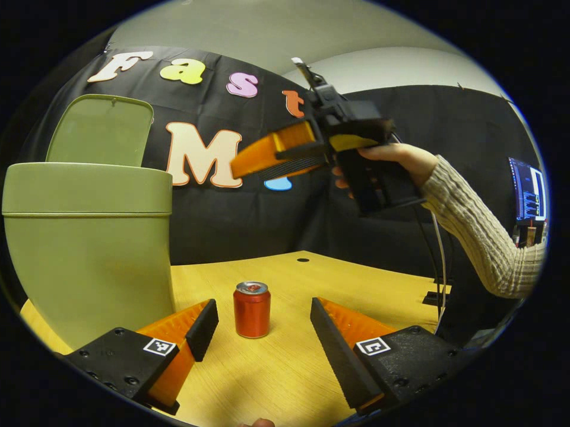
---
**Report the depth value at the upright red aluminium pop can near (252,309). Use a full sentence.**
From where the picture was taken, the upright red aluminium pop can near (252,309) is about 224 millimeters away.

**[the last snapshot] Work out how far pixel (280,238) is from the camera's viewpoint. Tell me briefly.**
The range from the camera to pixel (280,238) is 914 millimeters.

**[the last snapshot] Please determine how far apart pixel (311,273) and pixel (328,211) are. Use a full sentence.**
The vector from pixel (311,273) to pixel (328,211) has a length of 426 millimeters.

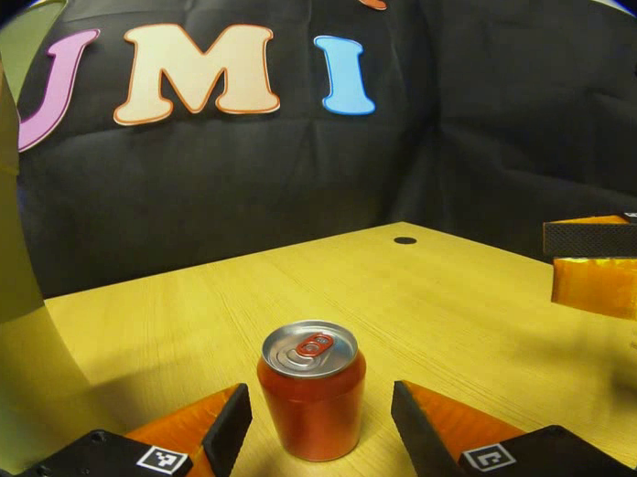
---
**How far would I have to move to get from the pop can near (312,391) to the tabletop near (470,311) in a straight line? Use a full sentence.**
The distance separating the pop can near (312,391) and the tabletop near (470,311) is roughly 313 millimeters.

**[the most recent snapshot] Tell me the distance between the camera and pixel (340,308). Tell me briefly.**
Measured from the camera, pixel (340,308) is 371 millimeters away.

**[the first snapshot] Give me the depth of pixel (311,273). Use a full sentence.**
From where the picture was taken, pixel (311,273) is about 638 millimeters away.

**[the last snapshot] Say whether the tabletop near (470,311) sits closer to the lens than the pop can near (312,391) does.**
no

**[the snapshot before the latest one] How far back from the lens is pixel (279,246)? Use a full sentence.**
The estimated depth of pixel (279,246) from the camera is 913 millimeters.

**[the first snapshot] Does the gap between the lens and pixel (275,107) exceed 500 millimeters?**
yes

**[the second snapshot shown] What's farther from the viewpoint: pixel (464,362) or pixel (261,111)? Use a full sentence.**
When pixel (464,362) and pixel (261,111) are compared by camera distance, the farther is pixel (261,111).

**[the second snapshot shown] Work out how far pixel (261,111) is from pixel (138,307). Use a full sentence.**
A straight line from pixel (261,111) to pixel (138,307) would be 482 millimeters long.

